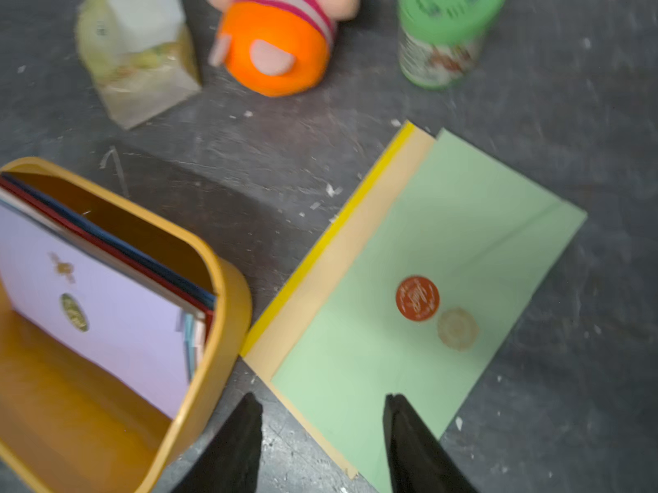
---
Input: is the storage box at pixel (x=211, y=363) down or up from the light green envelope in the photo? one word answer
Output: down
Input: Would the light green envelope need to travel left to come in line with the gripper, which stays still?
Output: yes
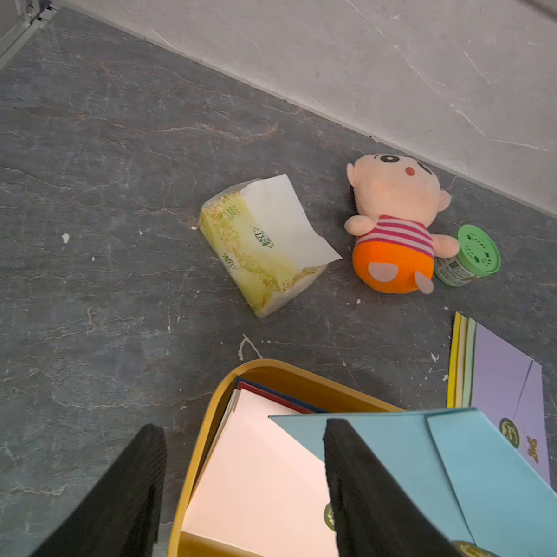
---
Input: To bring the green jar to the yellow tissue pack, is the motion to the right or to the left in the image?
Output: left
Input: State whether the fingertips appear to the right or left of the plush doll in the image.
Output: left
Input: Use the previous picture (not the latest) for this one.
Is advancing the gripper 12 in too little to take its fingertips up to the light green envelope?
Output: no
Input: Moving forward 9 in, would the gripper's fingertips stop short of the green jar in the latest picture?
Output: yes
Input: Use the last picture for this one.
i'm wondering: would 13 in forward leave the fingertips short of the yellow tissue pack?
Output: no
